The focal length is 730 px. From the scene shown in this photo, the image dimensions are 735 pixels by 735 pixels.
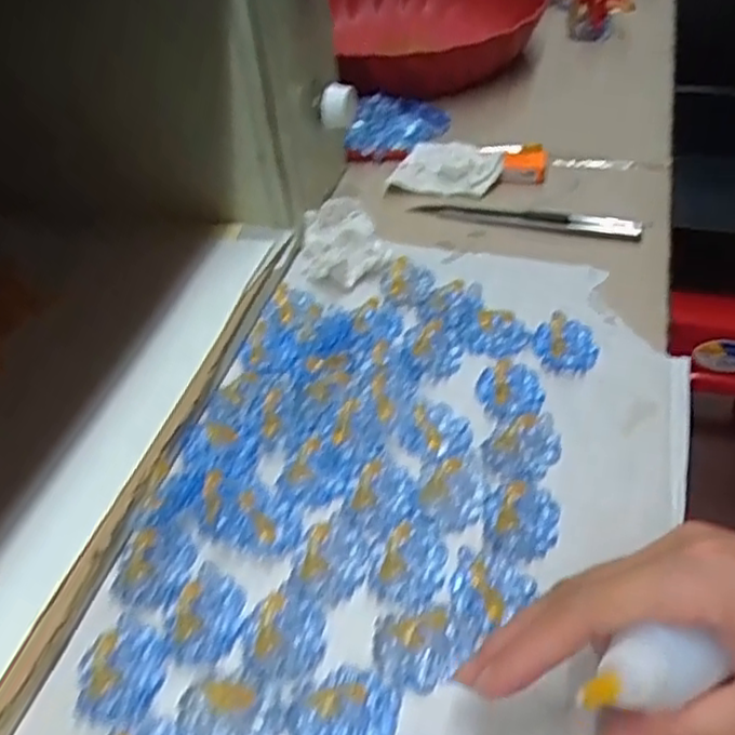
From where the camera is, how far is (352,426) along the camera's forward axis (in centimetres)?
33.8

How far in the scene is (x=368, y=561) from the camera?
0.978ft

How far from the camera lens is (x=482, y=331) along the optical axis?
38.4cm

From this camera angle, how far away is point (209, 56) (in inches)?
14.91

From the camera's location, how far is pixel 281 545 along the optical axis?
0.300 meters

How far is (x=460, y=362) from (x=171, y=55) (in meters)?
0.223

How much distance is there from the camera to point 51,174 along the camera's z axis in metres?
0.450

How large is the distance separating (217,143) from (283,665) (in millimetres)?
283

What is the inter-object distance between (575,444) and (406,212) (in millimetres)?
205

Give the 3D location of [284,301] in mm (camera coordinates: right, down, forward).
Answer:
(-46, -37, 409)

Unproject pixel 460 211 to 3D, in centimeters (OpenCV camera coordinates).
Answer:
(6.0, -10.0, 46.9)

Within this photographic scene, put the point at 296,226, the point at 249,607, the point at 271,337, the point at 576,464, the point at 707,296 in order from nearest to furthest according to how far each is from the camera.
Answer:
1. the point at 249,607
2. the point at 576,464
3. the point at 271,337
4. the point at 296,226
5. the point at 707,296

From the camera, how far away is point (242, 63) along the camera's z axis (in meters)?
0.371

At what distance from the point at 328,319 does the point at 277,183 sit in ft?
0.296

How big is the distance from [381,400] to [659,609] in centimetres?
16.5

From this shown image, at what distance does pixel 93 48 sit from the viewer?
402 millimetres

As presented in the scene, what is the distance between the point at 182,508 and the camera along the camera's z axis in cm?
31.3

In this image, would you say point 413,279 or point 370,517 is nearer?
point 370,517

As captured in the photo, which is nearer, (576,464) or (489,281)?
(576,464)

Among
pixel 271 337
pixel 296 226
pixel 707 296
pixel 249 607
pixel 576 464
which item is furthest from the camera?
pixel 707 296

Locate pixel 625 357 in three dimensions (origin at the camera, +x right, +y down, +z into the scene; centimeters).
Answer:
(12.9, -0.5, 36.7)

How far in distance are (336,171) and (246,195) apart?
111 millimetres

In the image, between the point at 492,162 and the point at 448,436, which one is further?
the point at 492,162
